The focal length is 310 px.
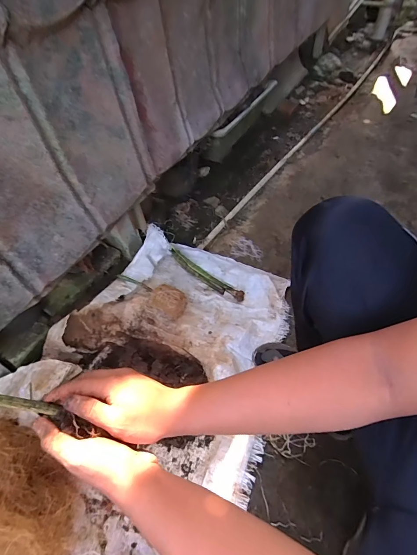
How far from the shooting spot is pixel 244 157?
130.3cm

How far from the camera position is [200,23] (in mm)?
834

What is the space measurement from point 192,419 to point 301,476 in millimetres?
413

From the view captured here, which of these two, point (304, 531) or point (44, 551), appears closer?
point (44, 551)

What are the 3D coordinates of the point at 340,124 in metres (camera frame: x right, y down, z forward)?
(0.581, -0.671, 1.380)

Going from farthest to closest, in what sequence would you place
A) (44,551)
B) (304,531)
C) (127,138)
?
(127,138) > (304,531) > (44,551)

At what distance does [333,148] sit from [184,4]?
768 mm

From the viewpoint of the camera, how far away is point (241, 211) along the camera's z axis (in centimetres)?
113.3

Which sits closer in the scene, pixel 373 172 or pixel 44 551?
pixel 44 551

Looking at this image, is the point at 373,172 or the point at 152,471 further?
the point at 373,172

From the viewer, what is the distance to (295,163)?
1.266 metres

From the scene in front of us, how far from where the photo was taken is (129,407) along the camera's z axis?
1.165 ft

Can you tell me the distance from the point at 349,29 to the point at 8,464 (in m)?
2.333

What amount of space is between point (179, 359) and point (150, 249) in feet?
1.255

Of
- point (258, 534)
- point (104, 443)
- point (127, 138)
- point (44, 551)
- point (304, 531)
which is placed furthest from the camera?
point (127, 138)

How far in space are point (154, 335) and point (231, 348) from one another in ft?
0.699

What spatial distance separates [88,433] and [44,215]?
1.473 ft

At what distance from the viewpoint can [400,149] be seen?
3.999 ft

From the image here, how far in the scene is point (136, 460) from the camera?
333mm

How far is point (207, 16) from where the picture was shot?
852mm

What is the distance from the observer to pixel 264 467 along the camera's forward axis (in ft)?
2.112

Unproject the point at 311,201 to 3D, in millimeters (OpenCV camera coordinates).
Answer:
(365, -272, 1117)

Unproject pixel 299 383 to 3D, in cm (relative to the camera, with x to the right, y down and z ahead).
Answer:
(10.3, 12.0, 35.7)
